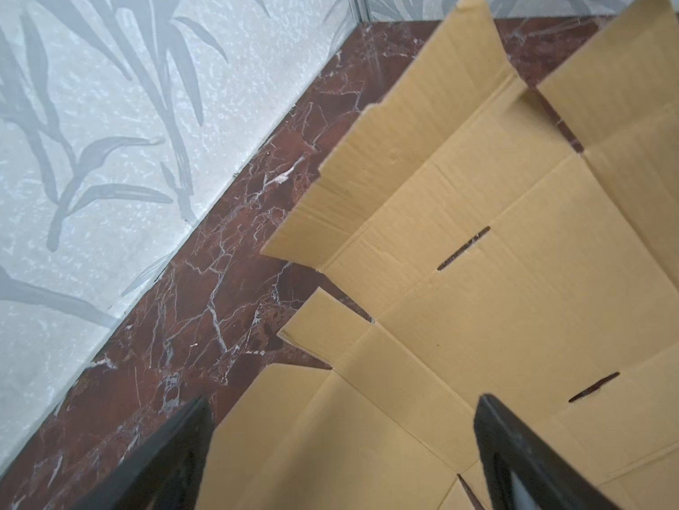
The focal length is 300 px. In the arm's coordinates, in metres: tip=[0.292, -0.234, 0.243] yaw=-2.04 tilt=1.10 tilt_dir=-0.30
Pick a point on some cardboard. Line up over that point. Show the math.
Cardboard: pixel (614, 259)
Going straight down, the gripper lands at: (422, 442)
Gap right in the image ≈ 0.137 m
Gap up in the image ≈ 0.079 m
Image right, in the arm's axes = (cos(yaw), sin(yaw)) = (cos(-2.04), sin(-2.04)) = (-0.452, -0.892)
Image up, in the arm's axes = (-sin(yaw), cos(yaw)) = (0.892, -0.452)
Move = gap right × image right + gap up × image up = 0.137 × (-0.452, -0.892) + 0.079 × (0.892, -0.452) = (0.009, -0.158) m
Goal = tip + move = (0.292, -0.234) + (0.009, -0.158) = (0.301, -0.392) m
Length of the move = √(0.009² + (-0.158)²) = 0.158 m
Lined up before moving (within 0.02 m)? 0.158 ≥ 0.02, so no
